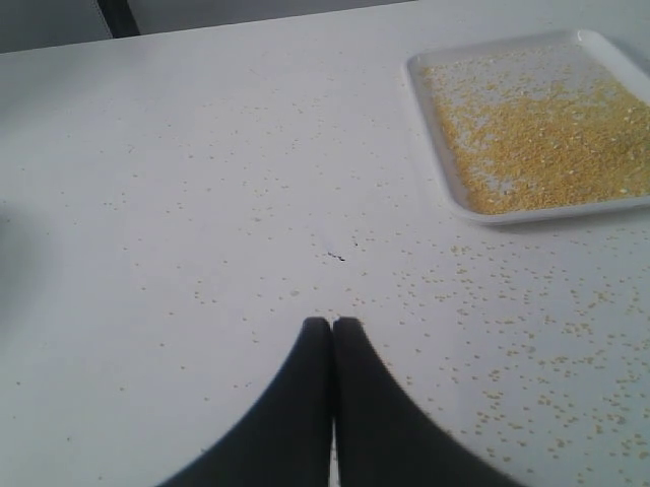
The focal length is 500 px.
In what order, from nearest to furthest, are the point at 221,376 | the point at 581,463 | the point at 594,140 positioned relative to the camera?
the point at 581,463 < the point at 221,376 < the point at 594,140

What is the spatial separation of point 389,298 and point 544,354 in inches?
3.47

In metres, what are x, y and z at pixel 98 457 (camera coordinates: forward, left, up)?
(0.256, 0.114, -0.120)

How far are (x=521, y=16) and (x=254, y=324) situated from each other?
0.48 m

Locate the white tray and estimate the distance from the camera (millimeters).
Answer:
(432, 133), 419 millimeters

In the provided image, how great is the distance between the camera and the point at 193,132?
18.94 inches

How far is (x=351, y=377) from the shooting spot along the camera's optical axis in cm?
8.8

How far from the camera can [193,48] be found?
2.086 feet

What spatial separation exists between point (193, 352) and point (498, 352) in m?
0.17

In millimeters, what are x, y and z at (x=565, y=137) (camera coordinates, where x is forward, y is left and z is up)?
(388, -186, 64)

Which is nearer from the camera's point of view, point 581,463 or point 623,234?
point 581,463

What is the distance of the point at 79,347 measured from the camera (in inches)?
12.12

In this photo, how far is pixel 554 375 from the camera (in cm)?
25.4

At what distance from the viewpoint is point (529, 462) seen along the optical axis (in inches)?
8.90

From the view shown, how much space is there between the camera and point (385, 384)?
0.284 feet

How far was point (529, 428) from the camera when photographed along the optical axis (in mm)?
236

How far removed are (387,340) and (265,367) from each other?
7.0cm
